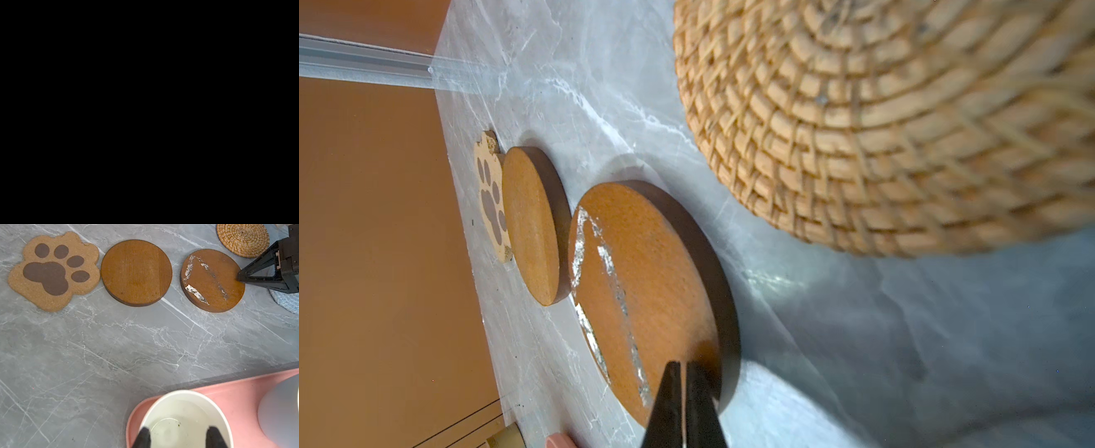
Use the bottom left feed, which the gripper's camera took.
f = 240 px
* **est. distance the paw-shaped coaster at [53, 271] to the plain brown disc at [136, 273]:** 11.8 centimetres
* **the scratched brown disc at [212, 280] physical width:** 11.0 centimetres
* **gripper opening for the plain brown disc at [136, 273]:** 10.8 centimetres
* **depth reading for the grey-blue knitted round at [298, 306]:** 40.9 centimetres
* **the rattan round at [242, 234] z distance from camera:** 45.6 centimetres
